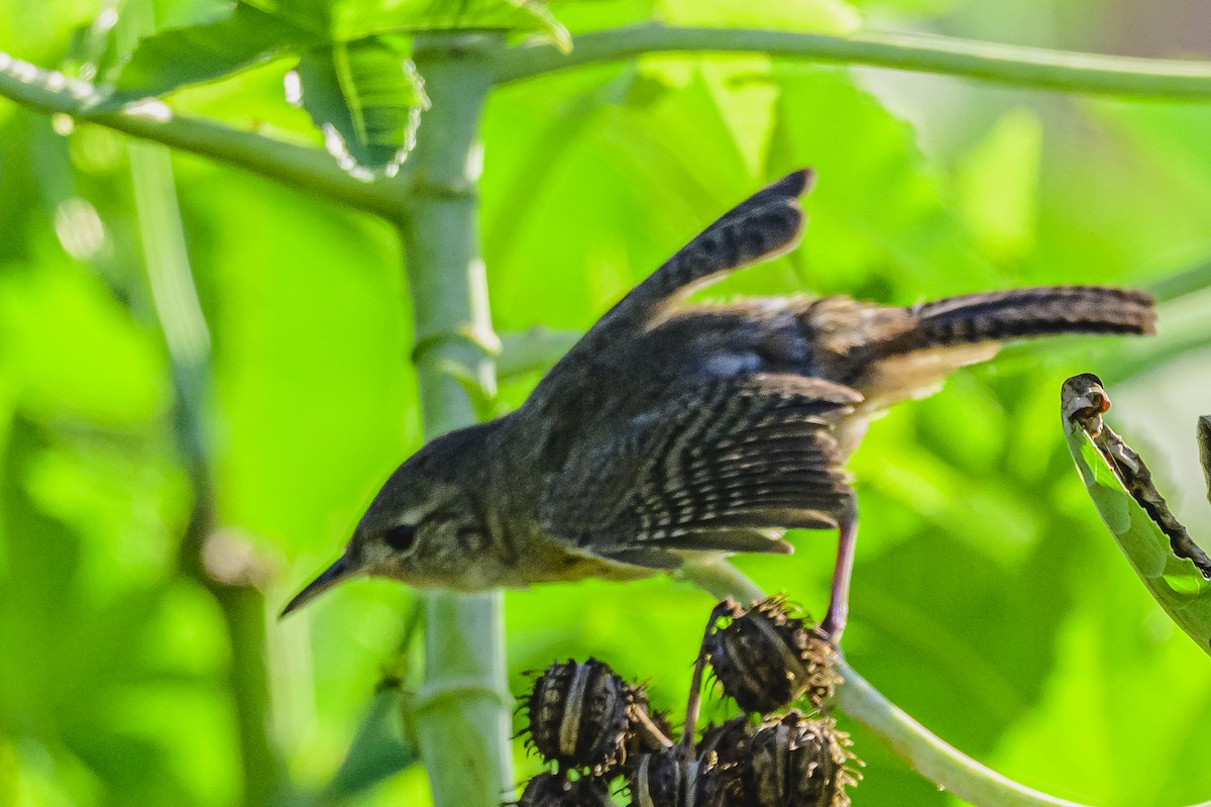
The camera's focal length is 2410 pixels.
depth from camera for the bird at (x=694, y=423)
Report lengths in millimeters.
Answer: 342mm
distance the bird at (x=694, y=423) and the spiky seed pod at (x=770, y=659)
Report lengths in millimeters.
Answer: 68mm
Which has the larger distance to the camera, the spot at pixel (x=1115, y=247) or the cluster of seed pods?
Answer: the spot at pixel (x=1115, y=247)
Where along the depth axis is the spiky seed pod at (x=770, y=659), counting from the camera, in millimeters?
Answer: 280mm
